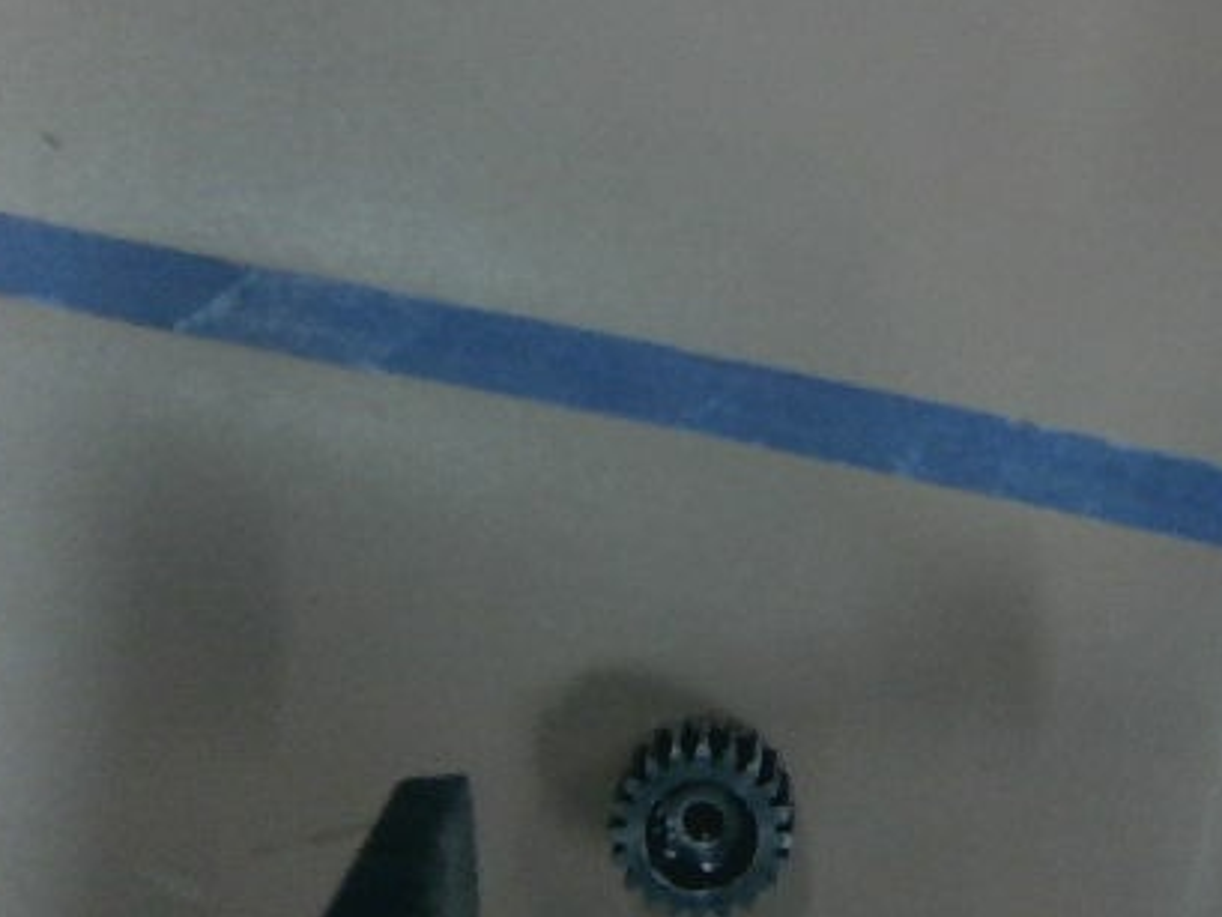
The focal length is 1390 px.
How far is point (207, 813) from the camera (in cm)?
17.4
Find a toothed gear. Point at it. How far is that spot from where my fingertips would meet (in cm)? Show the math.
Where the fingertips would meet: at (886, 800), depth ≈ 16.0 cm
Toothed gear: at (700, 807), depth ≈ 16.9 cm
Forward = object depth - fingertip depth = 16.9 - 16.0 = 0.9 cm
Right of the fingertips ≈ -2.2 cm
Down from the fingertips ≈ 0.4 cm
Straight-line distance = √(forward² + right² + down²) = √(0.9² + (-2.2)² + 0.4²) = 2.4 cm
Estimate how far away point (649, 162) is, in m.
0.172
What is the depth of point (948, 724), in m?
0.173
